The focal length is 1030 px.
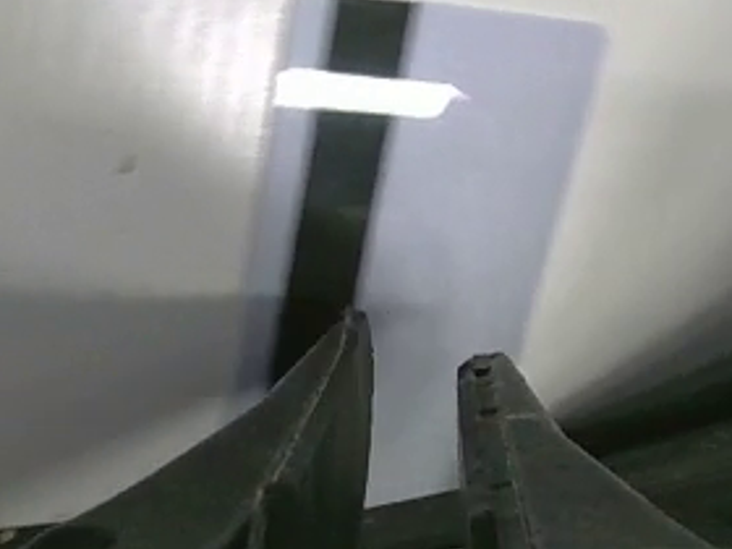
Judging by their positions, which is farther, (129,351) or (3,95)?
(129,351)

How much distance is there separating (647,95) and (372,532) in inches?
3.51

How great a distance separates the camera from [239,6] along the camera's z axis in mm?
124

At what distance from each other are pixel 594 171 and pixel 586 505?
90 mm

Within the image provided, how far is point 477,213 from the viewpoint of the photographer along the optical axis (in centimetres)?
15.8

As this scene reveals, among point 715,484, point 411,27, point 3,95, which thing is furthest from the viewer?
point 715,484

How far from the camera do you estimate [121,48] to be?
12.0 cm

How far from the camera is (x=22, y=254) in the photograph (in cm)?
12.6

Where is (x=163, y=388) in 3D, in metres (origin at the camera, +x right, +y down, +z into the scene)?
(-0.028, 0.016, 0.144)

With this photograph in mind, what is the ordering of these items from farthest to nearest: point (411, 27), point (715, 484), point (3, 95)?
point (715, 484) → point (411, 27) → point (3, 95)

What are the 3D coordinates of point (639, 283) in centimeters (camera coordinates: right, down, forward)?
(5.1, 0.2, 18.6)

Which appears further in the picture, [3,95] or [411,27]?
[411,27]

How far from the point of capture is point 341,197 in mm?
144

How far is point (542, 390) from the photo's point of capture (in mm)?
186

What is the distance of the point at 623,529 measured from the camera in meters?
0.08

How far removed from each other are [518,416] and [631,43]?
75 millimetres

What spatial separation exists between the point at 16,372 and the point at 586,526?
8.1 cm

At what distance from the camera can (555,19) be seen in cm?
14.8

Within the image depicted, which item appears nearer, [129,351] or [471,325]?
[129,351]

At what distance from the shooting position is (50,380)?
13.5 centimetres

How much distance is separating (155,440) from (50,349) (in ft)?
0.07

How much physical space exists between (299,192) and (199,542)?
0.220 feet

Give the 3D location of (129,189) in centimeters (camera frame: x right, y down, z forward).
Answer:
(-2.9, -1.1, 12.8)
